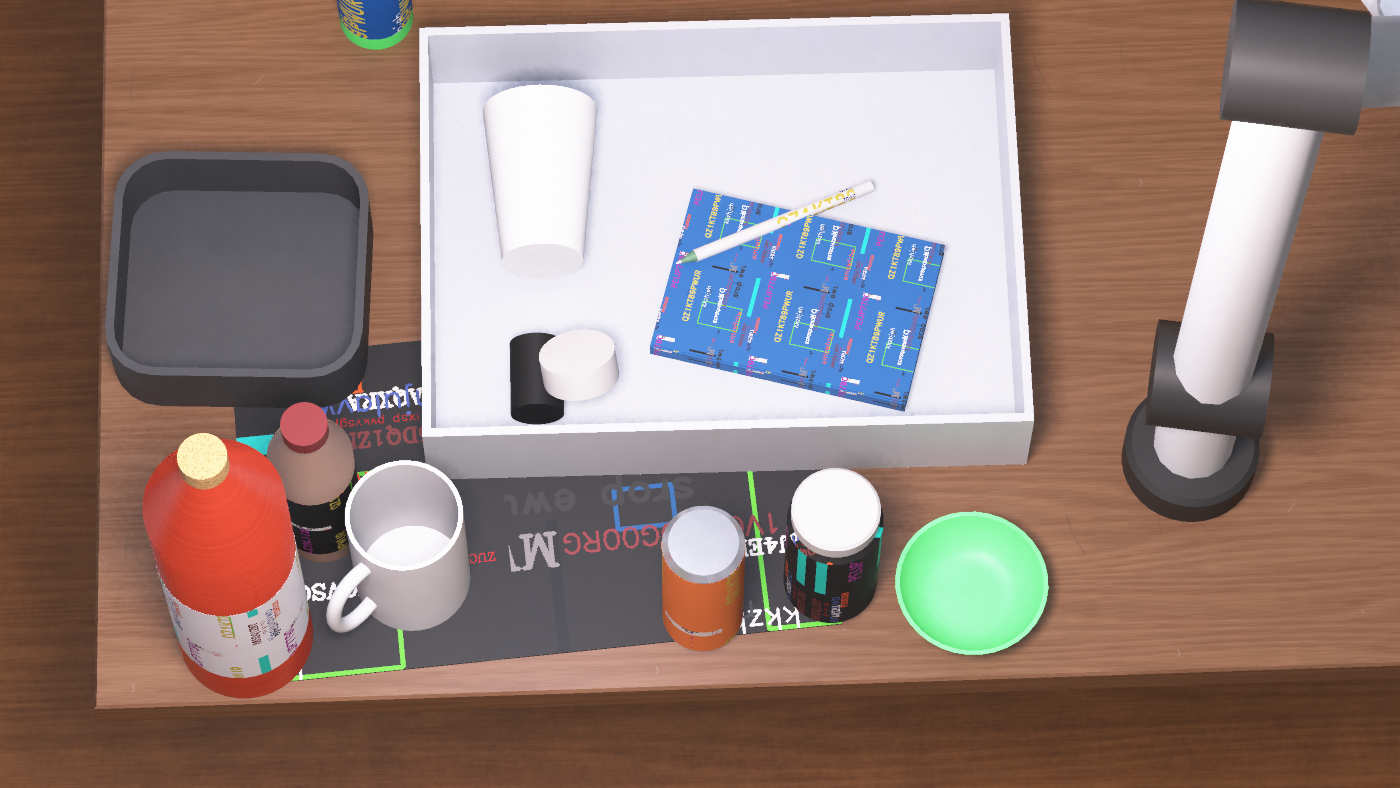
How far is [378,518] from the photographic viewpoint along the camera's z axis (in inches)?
121.56

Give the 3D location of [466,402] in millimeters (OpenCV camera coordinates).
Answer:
(-157, 6, 3156)

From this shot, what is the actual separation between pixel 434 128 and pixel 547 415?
0.235 metres

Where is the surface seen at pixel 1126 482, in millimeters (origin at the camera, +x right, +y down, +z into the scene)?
(285, 59, 3139)

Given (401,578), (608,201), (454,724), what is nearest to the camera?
(401,578)

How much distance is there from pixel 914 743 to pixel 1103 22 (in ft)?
2.398

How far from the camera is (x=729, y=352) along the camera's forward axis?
315.6cm

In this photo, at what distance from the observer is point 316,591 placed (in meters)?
3.106

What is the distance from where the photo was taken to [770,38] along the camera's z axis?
320.2 cm

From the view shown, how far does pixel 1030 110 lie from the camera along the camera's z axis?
324.8cm

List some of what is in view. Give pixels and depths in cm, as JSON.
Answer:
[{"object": "book", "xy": [800, 302], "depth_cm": 317.1}, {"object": "pen", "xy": [778, 222], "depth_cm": 319.0}]

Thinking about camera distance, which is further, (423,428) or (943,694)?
(943,694)

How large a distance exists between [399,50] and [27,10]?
83.7 cm

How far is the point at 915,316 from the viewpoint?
3167 millimetres

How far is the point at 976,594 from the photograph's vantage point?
10.182 feet

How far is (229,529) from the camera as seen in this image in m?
2.844

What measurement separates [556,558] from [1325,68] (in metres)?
0.768

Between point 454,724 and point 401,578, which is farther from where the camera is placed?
point 454,724
